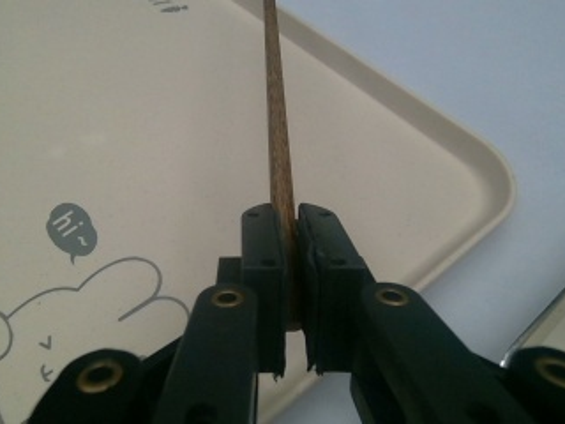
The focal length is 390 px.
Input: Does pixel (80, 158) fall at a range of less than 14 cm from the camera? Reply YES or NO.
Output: NO
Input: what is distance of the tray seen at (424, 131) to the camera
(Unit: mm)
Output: Around 210 mm
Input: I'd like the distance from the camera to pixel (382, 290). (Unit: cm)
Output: Around 7.3 cm
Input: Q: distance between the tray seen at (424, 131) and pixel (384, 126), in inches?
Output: Around 0.8 in
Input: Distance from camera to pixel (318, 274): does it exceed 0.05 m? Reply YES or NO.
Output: YES
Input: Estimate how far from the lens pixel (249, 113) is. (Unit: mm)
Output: Around 214 mm
